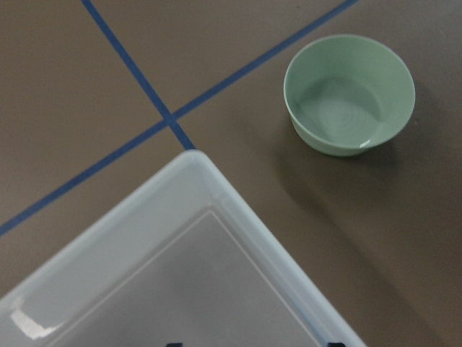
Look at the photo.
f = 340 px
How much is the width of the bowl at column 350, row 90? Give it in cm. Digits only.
11.8
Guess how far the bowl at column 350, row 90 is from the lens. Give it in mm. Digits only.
355
